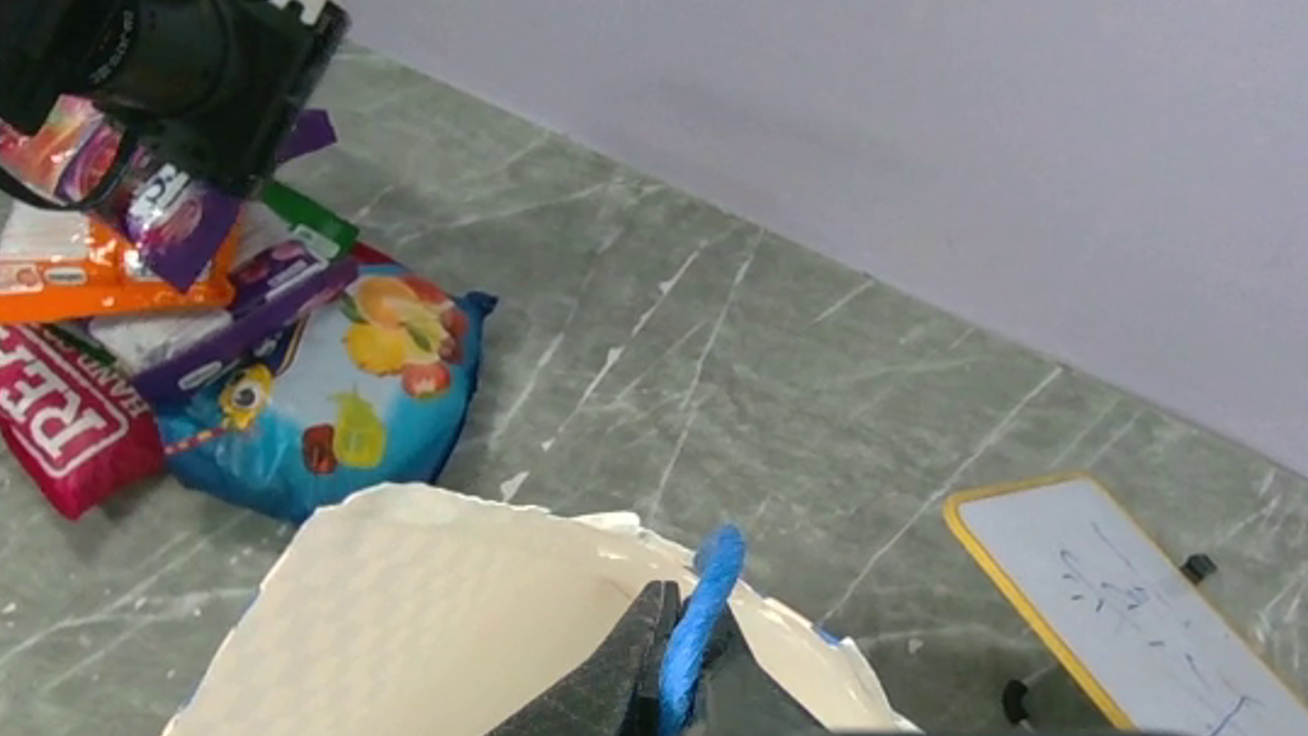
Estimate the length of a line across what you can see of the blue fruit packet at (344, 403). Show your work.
Real span ≈ 20.1 cm
Opposite edges: (227, 500), (479, 294)
Span in the image = √((479 − 227)² + (500 − 294)²) = 325 px
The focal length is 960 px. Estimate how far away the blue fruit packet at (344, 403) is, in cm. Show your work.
Depth = focal length × real span ÷ span in the image = 960 × 20.1 ÷ 325 = 59.4 cm
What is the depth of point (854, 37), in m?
0.58
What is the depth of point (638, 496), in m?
0.60
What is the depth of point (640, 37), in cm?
65.7
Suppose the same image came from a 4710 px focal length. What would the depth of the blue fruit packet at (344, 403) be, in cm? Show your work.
Depth = focal length × real span ÷ span in the image = 4710 × 20.1 ÷ 325 = 291.3 cm
